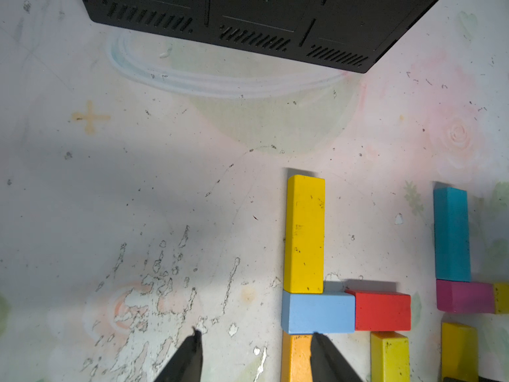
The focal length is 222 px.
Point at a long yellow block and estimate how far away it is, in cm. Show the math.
Location: (303, 233)
Opposite edges: (285, 233), (324, 235)
Size in the image = √((324 − 285)² + (235 − 233)²) = 39 px
True size ≈ 3.3 cm
Distance = focal length × true size ÷ size in the image = 222 × 3.3 ÷ 39 = 18.8 cm
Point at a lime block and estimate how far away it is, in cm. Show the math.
Location: (390, 364)
Opposite edges: (371, 364), (409, 364)
Size in the image = 409 − 371 = 38 px
True size ≈ 3.3 cm
Distance = focal length × true size ÷ size in the image = 222 × 3.3 ÷ 38 = 19.3 cm
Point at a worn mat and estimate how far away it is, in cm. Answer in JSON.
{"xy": [83, 206], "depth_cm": 15.5}
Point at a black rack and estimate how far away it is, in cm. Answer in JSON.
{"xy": [255, 30], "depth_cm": 18.0}
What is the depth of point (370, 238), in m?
0.215
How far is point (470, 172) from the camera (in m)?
0.264
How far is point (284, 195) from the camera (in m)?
0.196
